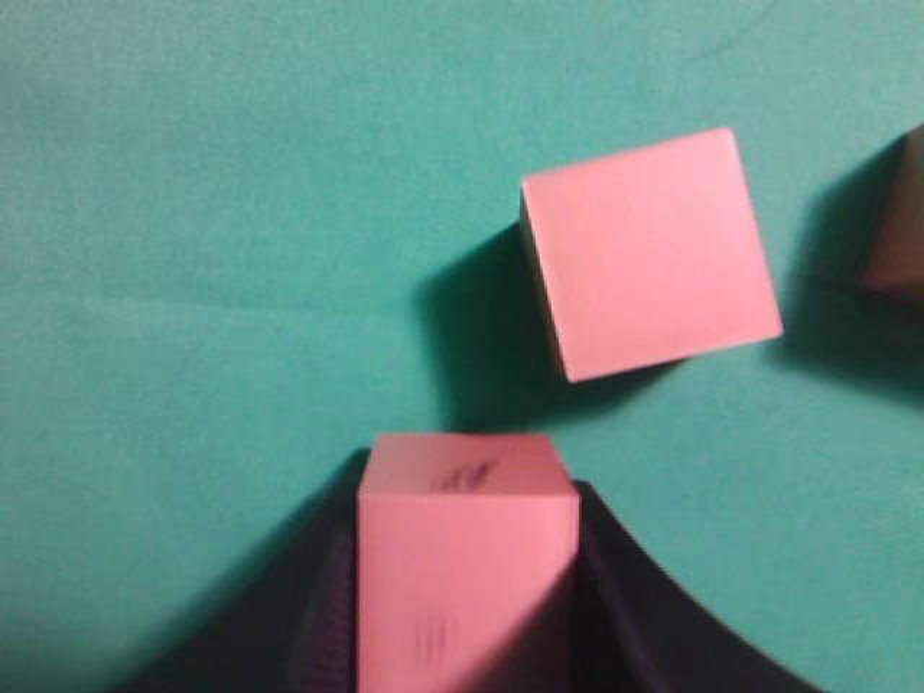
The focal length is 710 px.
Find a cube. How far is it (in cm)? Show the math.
Pixel: (646, 251)
Endpoints: (540, 284), (757, 230)
Span in pixels = √((757 - 540)² + (284 - 230)²) = 224 px
Actual span ≈ 3.1 cm
Depth = focal length · actual span / span in pixels = 710 · 3.1 / 224 = 9.8 cm
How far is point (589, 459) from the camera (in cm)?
13.1
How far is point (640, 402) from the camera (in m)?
0.13
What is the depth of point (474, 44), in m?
0.14
